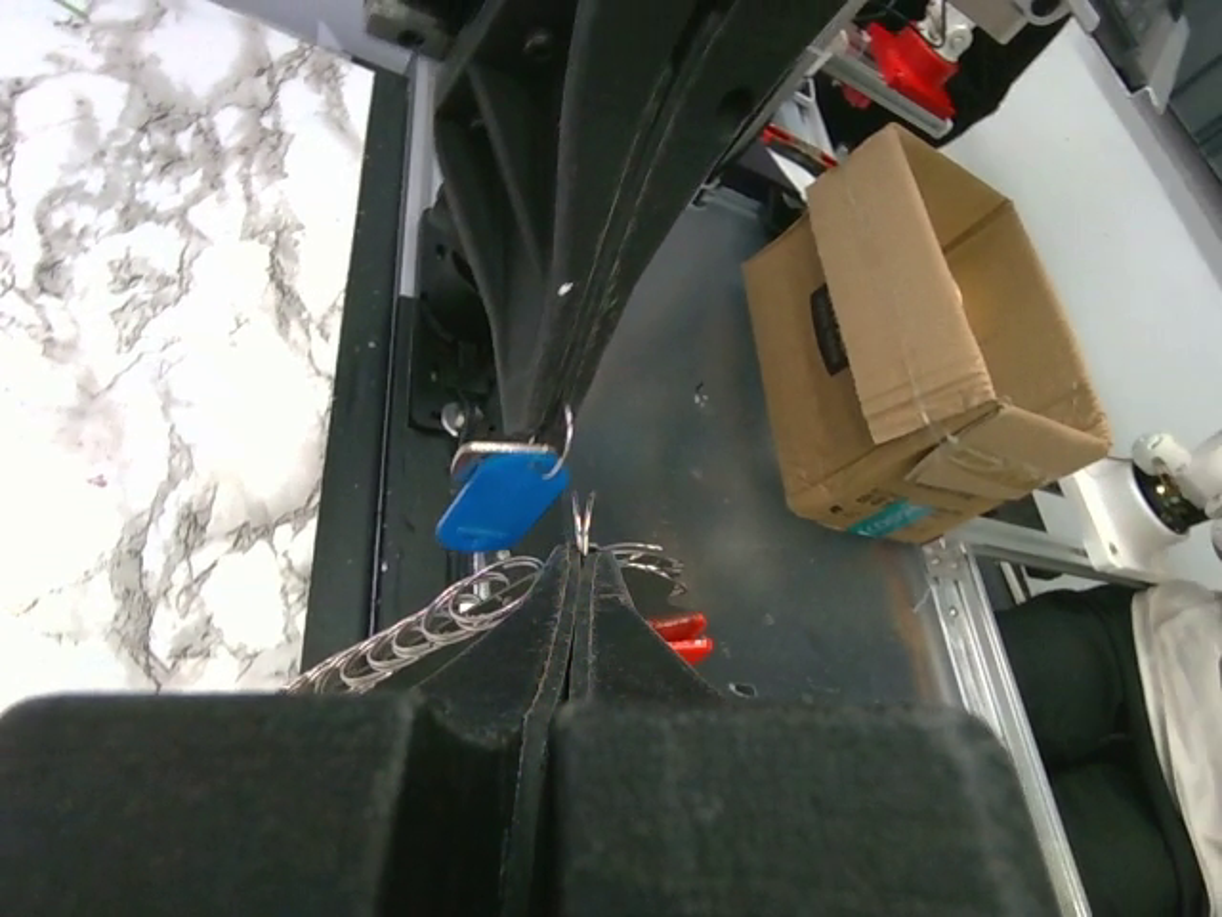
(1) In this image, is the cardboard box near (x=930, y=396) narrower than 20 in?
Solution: yes
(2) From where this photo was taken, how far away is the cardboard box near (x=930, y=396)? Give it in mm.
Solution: 509 mm
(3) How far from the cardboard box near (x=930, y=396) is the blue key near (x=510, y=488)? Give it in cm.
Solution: 41.2 cm
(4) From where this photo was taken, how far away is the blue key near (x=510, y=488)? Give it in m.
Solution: 0.177 m
